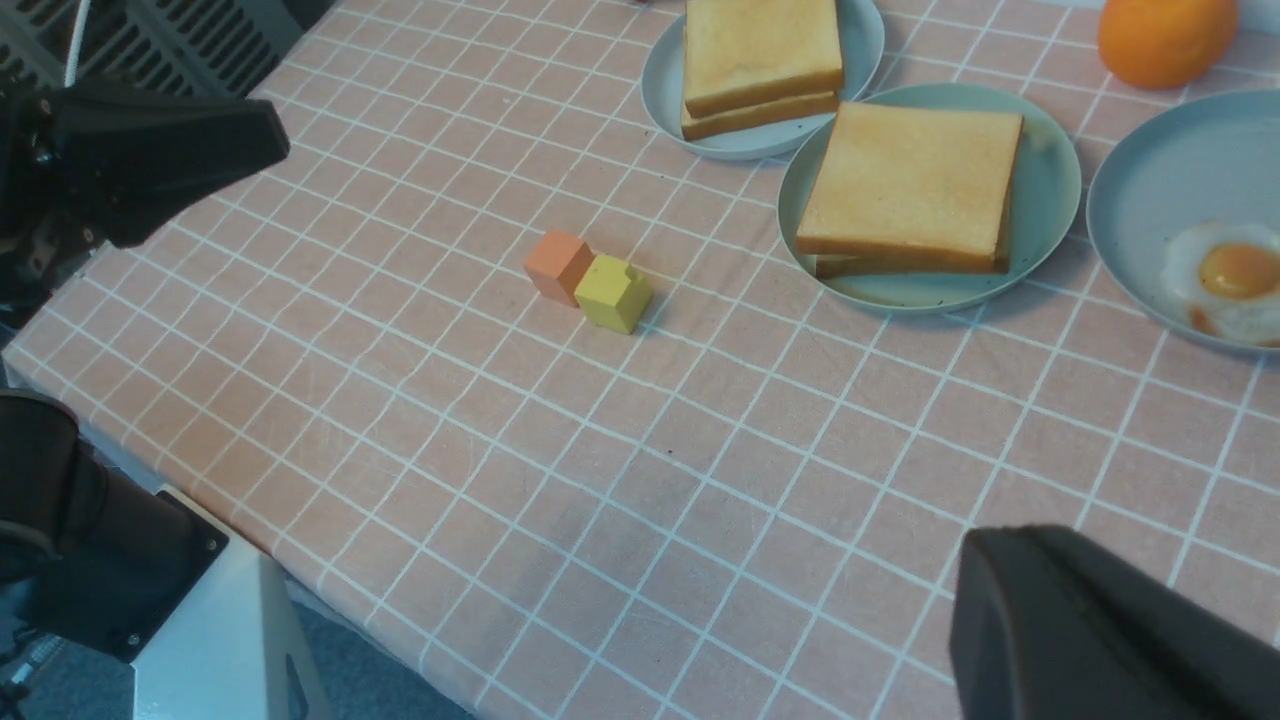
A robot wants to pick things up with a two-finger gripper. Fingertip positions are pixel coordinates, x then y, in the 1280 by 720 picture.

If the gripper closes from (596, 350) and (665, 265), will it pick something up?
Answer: Yes

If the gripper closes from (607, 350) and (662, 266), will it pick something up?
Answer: Yes

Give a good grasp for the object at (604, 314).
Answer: [[583, 330], [658, 284]]

